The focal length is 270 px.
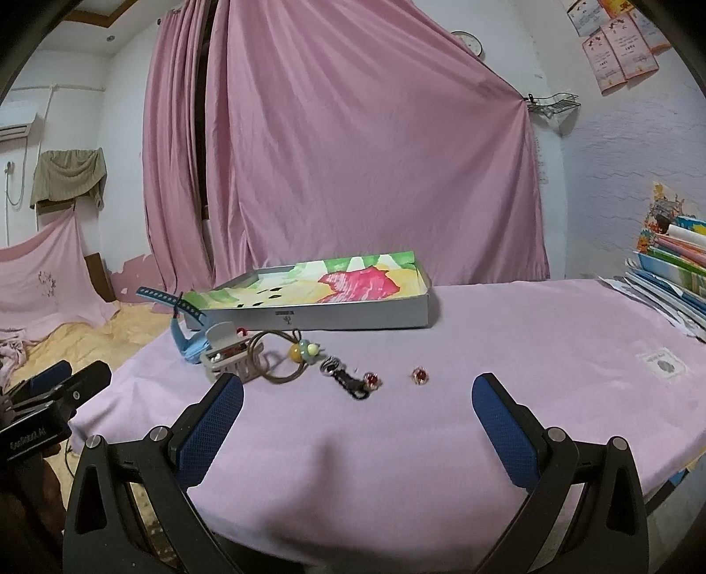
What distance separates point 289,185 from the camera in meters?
1.081

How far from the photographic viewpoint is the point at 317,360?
255 millimetres

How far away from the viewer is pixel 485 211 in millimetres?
1016

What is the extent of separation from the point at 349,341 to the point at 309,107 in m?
1.181

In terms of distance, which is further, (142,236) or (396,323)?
(142,236)

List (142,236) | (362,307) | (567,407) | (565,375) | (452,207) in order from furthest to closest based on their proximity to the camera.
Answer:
(142,236)
(452,207)
(362,307)
(565,375)
(567,407)

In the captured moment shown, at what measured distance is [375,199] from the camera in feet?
3.558

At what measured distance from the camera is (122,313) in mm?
1511

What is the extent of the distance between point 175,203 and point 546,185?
6.687 ft

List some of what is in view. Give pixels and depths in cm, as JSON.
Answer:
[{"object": "grey tray", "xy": [353, 315], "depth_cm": 29.6}]

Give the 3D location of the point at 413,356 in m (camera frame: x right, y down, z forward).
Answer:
(0.054, 0.055, 0.245)

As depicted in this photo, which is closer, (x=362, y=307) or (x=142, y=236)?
(x=362, y=307)

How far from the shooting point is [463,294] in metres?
0.384

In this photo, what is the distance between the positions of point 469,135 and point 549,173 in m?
0.479

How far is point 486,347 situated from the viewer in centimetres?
24.0

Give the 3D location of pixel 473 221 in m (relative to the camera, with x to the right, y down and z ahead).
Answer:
(0.501, -0.321, 1.038)

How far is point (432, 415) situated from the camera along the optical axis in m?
0.169

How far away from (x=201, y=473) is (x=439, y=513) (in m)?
0.109
